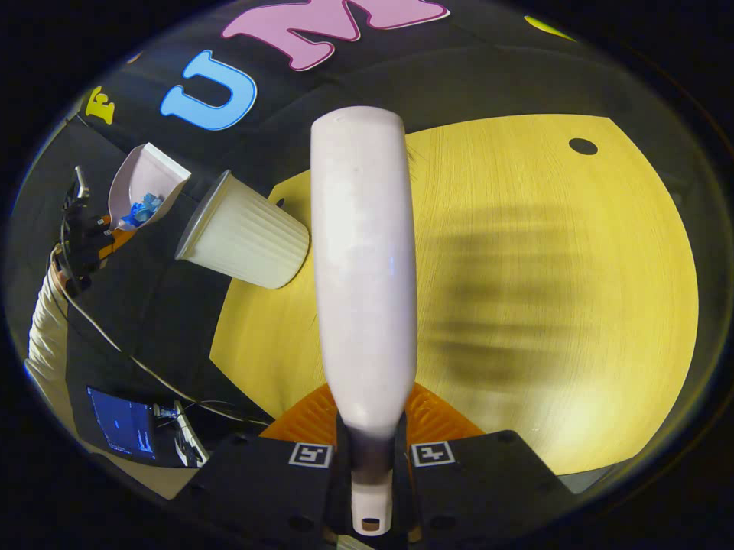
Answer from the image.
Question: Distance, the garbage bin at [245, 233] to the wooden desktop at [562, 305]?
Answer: The actual distance between the garbage bin at [245, 233] and the wooden desktop at [562, 305] is close to 20.0 inches.

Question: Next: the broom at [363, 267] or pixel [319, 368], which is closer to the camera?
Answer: Comparing the broom at [363, 267] and pixel [319, 368], the smaller distance from the camera belongs to the broom at [363, 267].

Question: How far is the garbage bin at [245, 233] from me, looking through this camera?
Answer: In camera coordinates, the garbage bin at [245, 233] has a depth of 16.2 inches.

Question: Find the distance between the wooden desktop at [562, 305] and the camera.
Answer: The wooden desktop at [562, 305] sits 8.3 inches from the camera.

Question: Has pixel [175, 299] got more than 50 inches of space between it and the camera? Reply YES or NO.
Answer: NO

